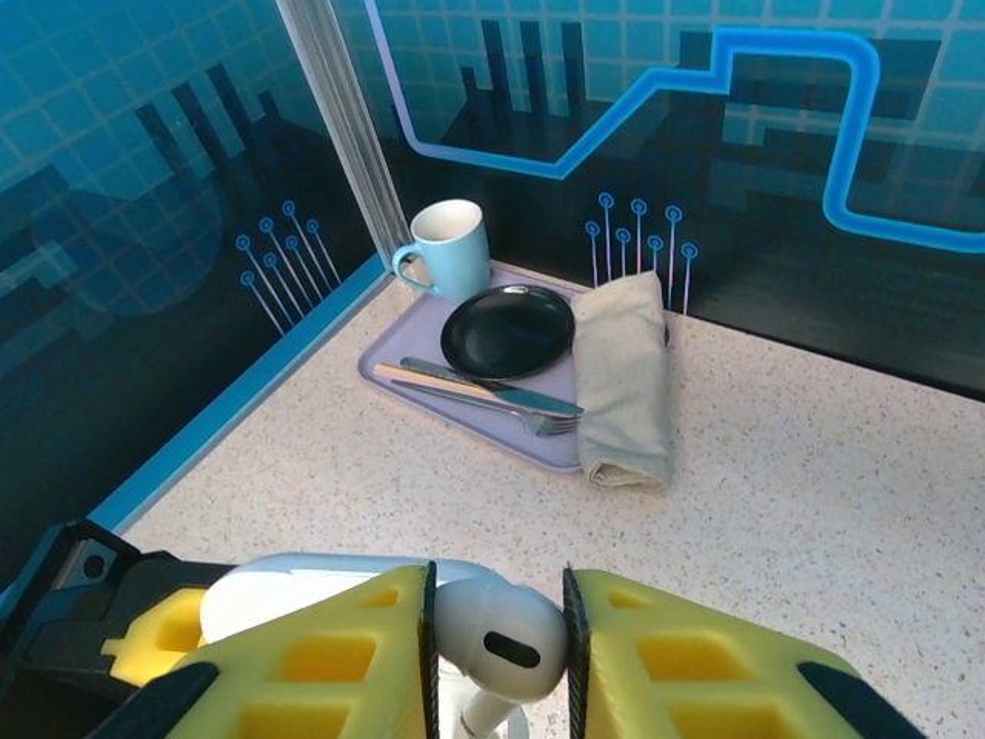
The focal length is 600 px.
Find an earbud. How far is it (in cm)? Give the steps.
Location: (500, 631)
Edge pixels: (483, 578), (522, 702)
Size in the image = sqrt((522 - 483)^2 + (702 - 578)^2) = 130 px
Physical size: about 2.0 cm
Depth = focal length * physical size / size in the image = 600 * 2.0 / 130 = 9.2 cm
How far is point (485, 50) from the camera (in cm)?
58.8
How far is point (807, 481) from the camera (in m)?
0.512
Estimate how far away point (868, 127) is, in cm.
44.3
